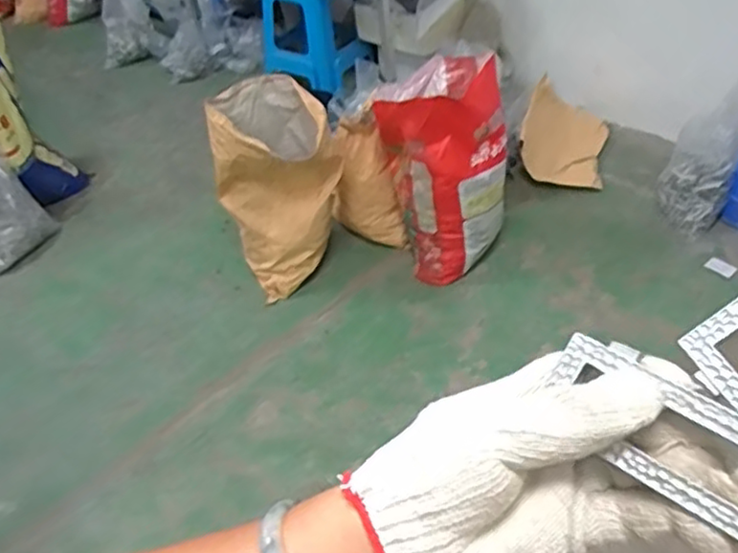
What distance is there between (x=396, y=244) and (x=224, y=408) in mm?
696

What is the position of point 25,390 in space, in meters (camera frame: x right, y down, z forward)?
(-0.921, 0.307, 1.797)

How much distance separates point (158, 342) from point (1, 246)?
2.302 feet

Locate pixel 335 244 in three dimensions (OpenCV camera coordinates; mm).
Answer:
(-101, -97, 2016)

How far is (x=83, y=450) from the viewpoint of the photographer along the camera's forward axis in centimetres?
160.1

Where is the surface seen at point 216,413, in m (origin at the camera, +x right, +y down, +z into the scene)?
(-0.379, 0.342, 1.667)

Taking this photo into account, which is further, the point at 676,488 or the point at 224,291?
the point at 224,291

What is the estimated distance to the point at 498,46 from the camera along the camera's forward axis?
2.516m

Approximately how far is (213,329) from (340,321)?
345mm

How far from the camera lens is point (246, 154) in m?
1.659

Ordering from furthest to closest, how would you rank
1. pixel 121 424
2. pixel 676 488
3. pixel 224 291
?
1. pixel 224 291
2. pixel 121 424
3. pixel 676 488

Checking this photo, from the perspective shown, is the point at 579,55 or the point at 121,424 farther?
the point at 579,55

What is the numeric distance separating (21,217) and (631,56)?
2124 mm

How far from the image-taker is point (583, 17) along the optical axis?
2399 mm

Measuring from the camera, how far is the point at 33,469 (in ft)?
5.207

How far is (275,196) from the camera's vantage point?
5.876 feet

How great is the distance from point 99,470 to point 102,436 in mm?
91

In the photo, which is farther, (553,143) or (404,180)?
(553,143)

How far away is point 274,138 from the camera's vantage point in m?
1.849

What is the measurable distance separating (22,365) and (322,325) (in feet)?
2.773

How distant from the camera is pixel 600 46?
239.3 cm

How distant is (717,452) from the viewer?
0.270 meters

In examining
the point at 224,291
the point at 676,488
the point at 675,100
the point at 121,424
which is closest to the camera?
the point at 676,488
